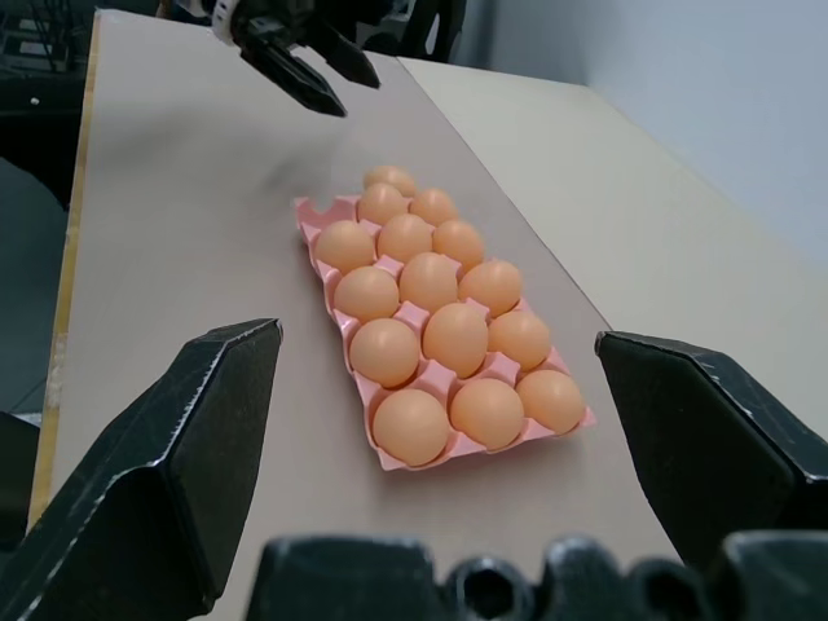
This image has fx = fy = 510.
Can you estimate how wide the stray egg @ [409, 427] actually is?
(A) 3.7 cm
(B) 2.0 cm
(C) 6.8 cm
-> (A)
